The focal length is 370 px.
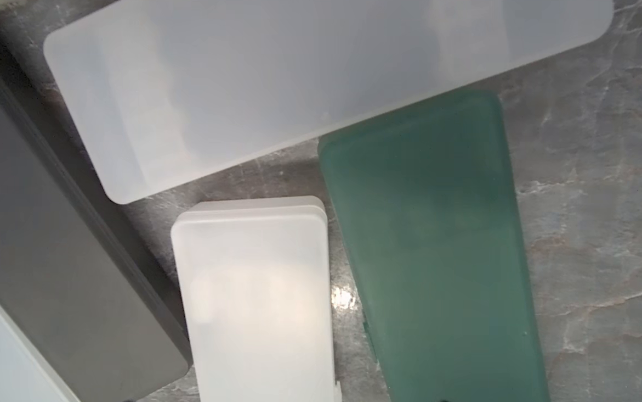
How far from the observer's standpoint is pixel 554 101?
0.167m

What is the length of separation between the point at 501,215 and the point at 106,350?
184 mm

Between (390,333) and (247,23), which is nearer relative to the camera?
(247,23)

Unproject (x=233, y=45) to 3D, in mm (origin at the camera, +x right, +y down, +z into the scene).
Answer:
(-32, -52, 134)

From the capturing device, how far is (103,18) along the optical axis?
0.427ft

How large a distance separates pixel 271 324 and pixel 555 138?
14.4 cm

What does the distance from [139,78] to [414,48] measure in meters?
0.101

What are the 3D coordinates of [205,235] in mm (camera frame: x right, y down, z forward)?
(-50, 14, 153)

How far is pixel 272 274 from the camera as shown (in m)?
0.159

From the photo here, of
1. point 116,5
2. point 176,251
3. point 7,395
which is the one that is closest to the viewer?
point 116,5

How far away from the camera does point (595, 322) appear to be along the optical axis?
19.4 cm

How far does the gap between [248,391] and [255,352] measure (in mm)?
21

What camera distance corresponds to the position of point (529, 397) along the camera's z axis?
17.2cm

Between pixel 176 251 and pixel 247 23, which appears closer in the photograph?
pixel 247 23

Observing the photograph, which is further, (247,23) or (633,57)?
(633,57)

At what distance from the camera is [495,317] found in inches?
6.41

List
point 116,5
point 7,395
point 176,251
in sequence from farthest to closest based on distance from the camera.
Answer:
point 7,395
point 176,251
point 116,5

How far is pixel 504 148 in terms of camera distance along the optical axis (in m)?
0.146

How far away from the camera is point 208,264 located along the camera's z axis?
15.6cm

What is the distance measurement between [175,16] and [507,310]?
169 mm

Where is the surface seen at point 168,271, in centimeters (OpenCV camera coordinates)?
(-8.1, 3.5, 18.4)

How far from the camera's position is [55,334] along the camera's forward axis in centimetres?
16.3

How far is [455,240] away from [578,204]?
0.217ft
